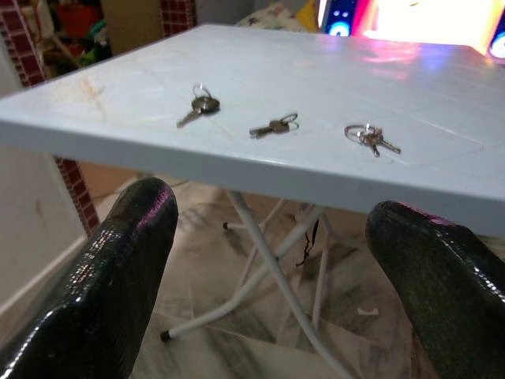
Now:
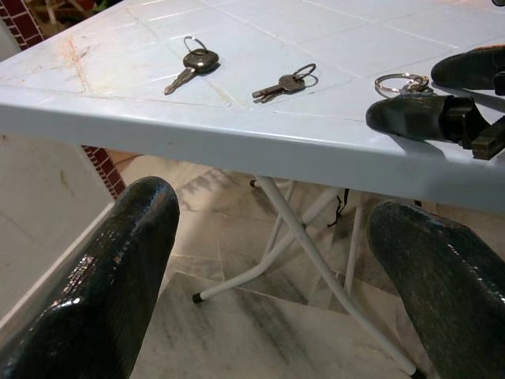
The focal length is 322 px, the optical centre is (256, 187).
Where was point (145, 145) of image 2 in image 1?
[158, 166]
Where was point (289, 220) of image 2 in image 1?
[264, 251]
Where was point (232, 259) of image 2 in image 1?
[202, 297]
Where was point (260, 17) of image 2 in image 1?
[251, 77]
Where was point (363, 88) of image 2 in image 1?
[332, 134]
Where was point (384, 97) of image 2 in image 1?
[351, 140]
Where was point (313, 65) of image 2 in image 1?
[295, 115]
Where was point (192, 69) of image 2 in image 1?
[199, 111]
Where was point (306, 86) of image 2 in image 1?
[290, 130]
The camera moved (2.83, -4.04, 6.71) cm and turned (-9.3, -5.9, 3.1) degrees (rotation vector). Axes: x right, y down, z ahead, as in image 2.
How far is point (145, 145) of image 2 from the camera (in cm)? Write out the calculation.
Same point in image 1: (158, 166)
Lens distortion: small
Without the rotation = (158, 166) rotated by (9.3, 5.9, -3.1) degrees = (189, 118)
Parallax in x = 189 - 145 = 44 px
Pixels from centre = 189 - 256 = -67 px
Depth = (focal length · move right - pixels from centre · move ahead) / parallax = (322 · 2.83 - (-67) · 6.71) / 44 = (911.26 - (-449.57)) / 44 = 1360.83 / 44 = 30.9 cm
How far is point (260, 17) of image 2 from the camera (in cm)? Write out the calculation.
Same point in image 1: (251, 77)
Lens distortion: small
Without the rotation = (251, 77) rotated by (9.3, 5.9, -3.1) degrees = (277, 14)
Parallax in x = 277 - 260 = 17 px
Pixels from centre = 277 - 256 = 21 px
Depth = (focal length · move right - pixels from centre · move ahead) / parallax = (322 · 2.83 - 21 · 6.71) / 17 = (911.26 - 140.91) / 17 = 770.35 / 17 = 45.3 cm
